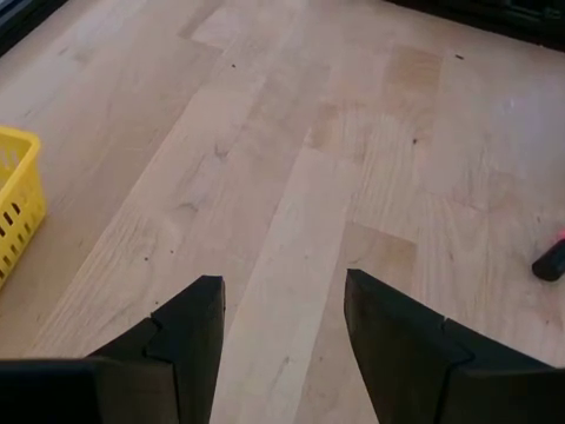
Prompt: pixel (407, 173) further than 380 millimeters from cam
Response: No

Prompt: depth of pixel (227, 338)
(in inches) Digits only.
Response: 8.1

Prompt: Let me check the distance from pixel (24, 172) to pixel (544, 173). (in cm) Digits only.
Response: 35.5

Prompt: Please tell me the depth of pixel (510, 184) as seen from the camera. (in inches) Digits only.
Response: 11.8

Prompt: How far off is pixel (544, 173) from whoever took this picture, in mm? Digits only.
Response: 311

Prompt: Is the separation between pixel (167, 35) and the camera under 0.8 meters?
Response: Yes

